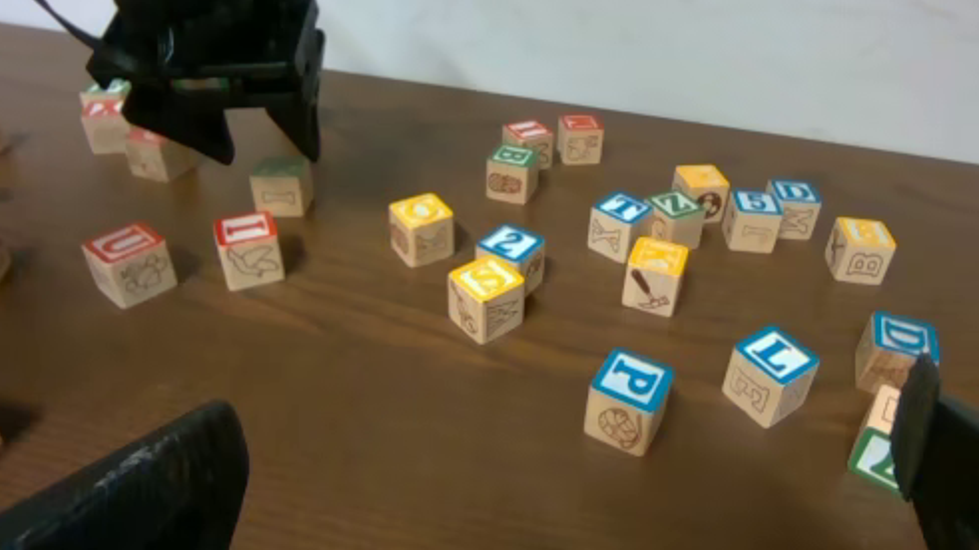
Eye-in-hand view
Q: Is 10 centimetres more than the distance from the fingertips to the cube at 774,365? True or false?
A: false
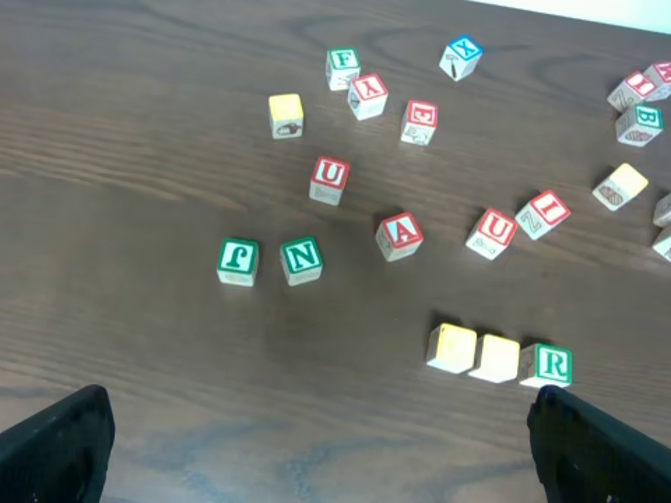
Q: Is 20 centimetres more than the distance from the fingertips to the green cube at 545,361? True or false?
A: false
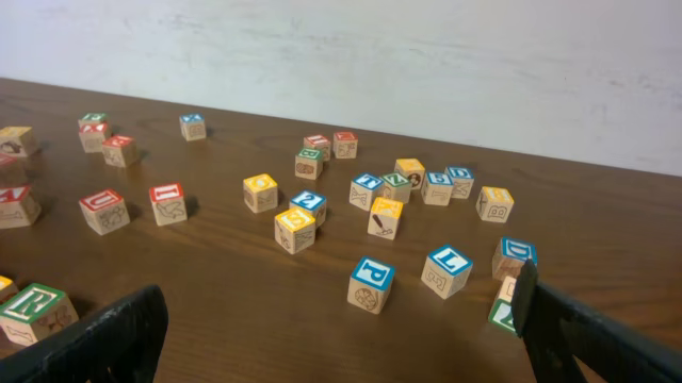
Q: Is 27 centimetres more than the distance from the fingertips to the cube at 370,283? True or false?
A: true
